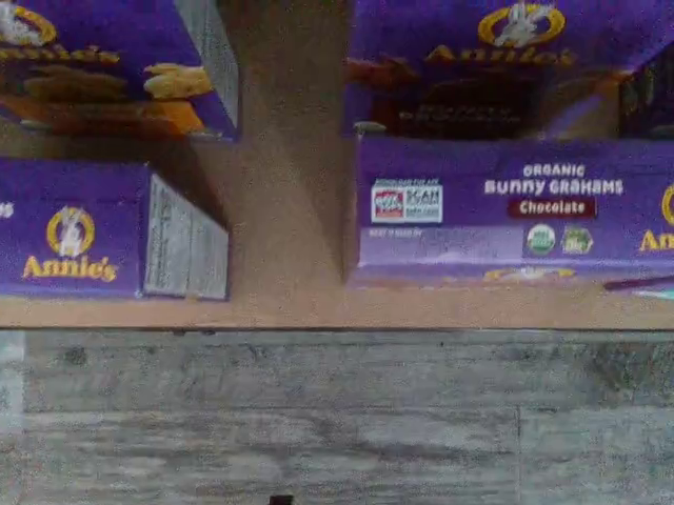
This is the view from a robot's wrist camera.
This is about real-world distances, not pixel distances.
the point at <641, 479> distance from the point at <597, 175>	35.3 cm
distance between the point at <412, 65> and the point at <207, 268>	14.7 cm
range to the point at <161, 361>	48.1 cm
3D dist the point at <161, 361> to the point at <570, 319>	29.6 cm
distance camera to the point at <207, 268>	33.7 cm
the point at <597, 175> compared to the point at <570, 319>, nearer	the point at <597, 175>
